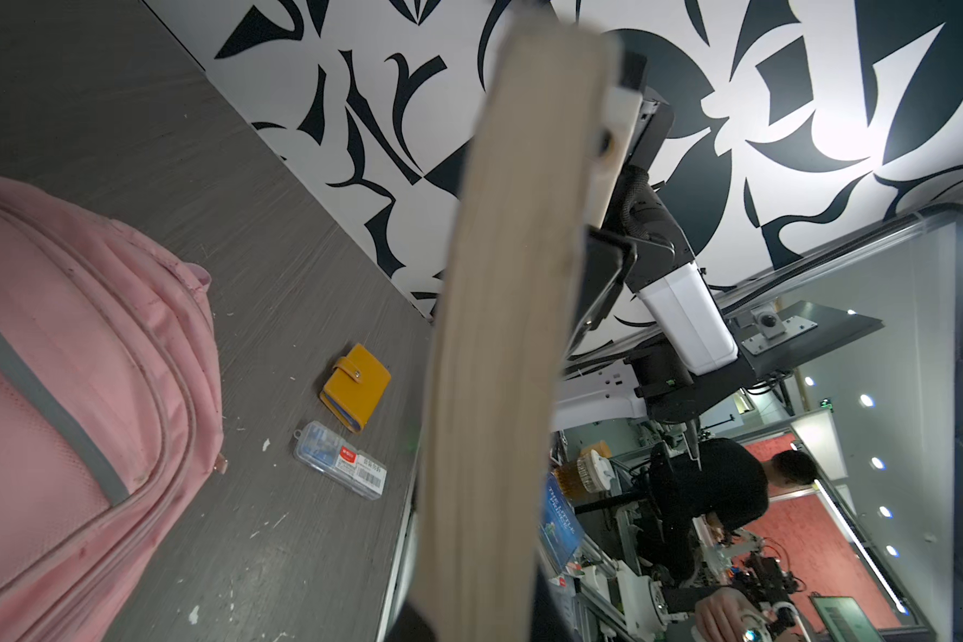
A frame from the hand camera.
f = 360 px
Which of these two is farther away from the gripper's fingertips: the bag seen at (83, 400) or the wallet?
the wallet
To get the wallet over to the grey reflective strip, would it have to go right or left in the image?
left
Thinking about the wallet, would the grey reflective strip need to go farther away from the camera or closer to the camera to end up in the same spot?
farther
